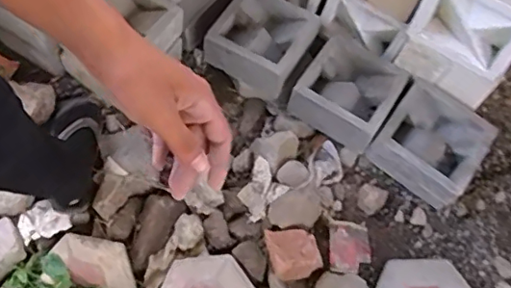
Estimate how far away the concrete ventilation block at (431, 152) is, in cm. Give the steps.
Edge pixels: (390, 116), (475, 175)
Physical span ≈ 23.6 cm
Apparent span = √((475 - 390)² + (175 - 116)²) = 103 px
Focal length ≈ 560 px
Distance = focal length × physical span / apparent span = 560 × 23.6 / 103 = 128.3 cm
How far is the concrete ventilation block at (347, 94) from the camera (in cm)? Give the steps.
Edge pixels: (370, 51), (321, 133)
Physical span ≈ 22.6 cm
Apparent span = √((370 - 321)² + (133 - 51)²) = 96 px
Distance = focal length × physical span / apparent span = 560 × 22.6 / 96 = 131.8 cm
